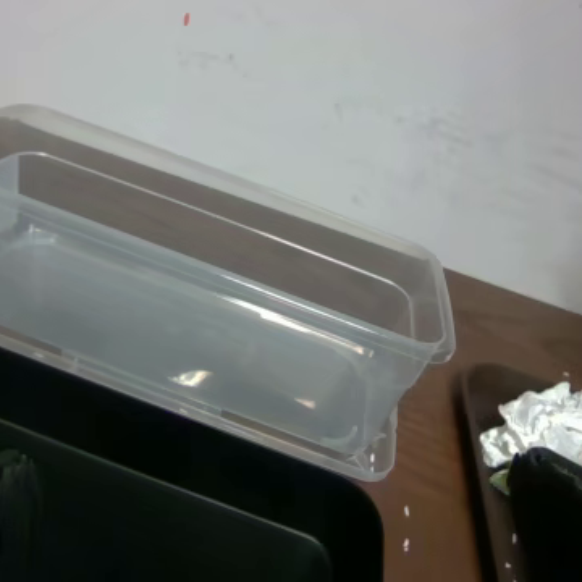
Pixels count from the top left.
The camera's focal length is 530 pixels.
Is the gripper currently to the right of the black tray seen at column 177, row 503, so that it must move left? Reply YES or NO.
YES.

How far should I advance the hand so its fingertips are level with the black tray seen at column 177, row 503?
Estimated 12.3 centimetres.

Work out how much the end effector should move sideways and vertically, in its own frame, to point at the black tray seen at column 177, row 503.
Move the gripper 4.8 centimetres left and 14.3 centimetres down.

